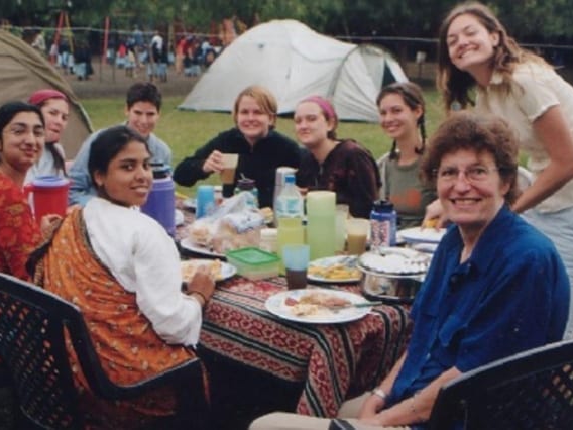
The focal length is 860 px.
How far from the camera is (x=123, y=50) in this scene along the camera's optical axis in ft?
90.8

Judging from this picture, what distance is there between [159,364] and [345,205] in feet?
4.57

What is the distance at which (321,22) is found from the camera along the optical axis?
25268 mm

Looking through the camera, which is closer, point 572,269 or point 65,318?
point 65,318

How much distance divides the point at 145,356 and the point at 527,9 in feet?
84.5

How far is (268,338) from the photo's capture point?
112 inches

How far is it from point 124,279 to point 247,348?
494mm

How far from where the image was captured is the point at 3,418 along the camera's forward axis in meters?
4.06

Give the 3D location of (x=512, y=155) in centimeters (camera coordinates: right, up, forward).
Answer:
(66, 17, 251)

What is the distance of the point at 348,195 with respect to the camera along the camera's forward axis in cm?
427

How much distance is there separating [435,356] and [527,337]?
311 millimetres

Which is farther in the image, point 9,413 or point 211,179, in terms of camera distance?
point 211,179

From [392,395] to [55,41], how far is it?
2451 centimetres

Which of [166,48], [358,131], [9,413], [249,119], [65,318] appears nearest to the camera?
[65,318]

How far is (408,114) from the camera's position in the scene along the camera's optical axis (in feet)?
13.6

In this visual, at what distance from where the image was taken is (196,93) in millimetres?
17433

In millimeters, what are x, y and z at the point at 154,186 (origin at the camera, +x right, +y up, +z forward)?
(-573, 125, 3758)

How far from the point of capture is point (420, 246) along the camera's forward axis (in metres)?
3.48

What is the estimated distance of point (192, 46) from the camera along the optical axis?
28696 millimetres

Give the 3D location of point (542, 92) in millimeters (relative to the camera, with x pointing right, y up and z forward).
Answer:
(973, 466, 3287)

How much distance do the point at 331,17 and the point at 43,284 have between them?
24269 millimetres

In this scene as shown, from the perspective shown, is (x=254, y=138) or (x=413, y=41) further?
(x=413, y=41)

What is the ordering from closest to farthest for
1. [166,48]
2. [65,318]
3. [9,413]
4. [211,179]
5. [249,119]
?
[65,318]
[9,413]
[249,119]
[211,179]
[166,48]
